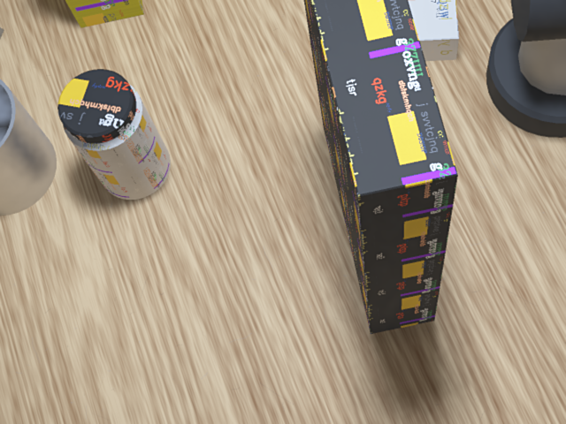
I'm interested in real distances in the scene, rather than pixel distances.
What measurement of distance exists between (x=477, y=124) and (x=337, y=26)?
321mm

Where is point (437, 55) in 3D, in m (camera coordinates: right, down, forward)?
(0.138, -0.140, 0.820)

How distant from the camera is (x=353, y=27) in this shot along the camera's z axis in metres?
0.512

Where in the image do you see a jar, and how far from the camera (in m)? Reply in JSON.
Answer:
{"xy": [114, 133], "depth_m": 0.701}

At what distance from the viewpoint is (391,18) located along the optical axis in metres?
0.512

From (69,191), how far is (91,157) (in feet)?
0.339

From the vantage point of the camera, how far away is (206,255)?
784 millimetres

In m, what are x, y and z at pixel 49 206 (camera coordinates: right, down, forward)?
(-0.208, -0.005, 0.818)

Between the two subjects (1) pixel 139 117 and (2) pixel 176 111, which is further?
(2) pixel 176 111

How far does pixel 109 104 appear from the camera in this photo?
0.703 meters

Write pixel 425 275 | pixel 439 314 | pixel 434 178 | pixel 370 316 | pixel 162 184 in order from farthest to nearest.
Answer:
pixel 162 184, pixel 439 314, pixel 370 316, pixel 425 275, pixel 434 178

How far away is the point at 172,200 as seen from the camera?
0.807m

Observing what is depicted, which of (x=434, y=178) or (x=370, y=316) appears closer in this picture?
(x=434, y=178)

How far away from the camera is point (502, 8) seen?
84.2 cm

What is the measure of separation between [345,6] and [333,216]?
0.959 ft

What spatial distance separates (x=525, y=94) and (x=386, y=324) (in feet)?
0.749

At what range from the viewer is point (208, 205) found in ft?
2.629

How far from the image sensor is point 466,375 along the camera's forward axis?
0.722 metres
